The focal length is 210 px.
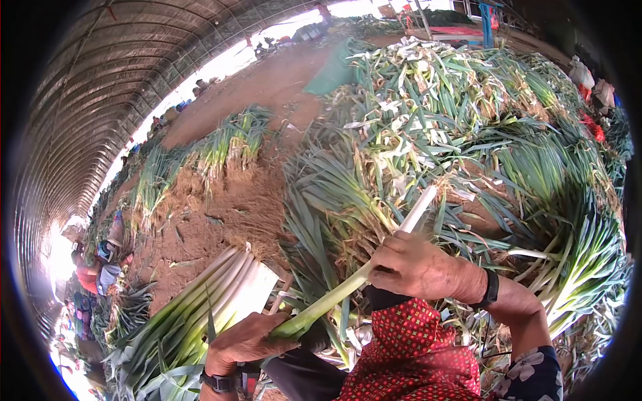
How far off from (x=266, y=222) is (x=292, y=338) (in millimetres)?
1113

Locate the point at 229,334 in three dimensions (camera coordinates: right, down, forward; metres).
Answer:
(-0.142, 0.186, 0.233)

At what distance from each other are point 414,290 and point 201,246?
5.549 ft

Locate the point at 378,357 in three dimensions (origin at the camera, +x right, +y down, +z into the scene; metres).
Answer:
(0.121, 0.356, 0.378)

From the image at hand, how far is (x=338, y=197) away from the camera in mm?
1046

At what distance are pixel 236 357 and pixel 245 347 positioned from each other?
0.027m

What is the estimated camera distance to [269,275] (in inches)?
30.14

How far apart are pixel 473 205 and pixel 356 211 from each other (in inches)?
26.26

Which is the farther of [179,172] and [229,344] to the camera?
[179,172]

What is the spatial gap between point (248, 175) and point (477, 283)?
1.644 metres

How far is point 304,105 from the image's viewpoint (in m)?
2.216

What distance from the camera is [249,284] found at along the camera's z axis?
65.3 cm

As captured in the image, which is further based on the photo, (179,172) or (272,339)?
(179,172)

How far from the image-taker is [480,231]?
90.5cm

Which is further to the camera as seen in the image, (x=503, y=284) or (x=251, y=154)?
(x=251, y=154)

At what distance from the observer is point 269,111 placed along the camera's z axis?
7.464 ft

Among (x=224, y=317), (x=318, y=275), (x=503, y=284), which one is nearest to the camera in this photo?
(x=503, y=284)

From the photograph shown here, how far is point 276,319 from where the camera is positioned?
276mm

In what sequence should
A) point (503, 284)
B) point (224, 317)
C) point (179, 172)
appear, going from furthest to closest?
point (179, 172) → point (224, 317) → point (503, 284)

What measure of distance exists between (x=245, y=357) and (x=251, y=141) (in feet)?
6.249

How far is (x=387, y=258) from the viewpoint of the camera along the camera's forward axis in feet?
0.818

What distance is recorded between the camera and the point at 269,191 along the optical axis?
4.891ft

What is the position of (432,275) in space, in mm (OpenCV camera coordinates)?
(137, 88, 230)
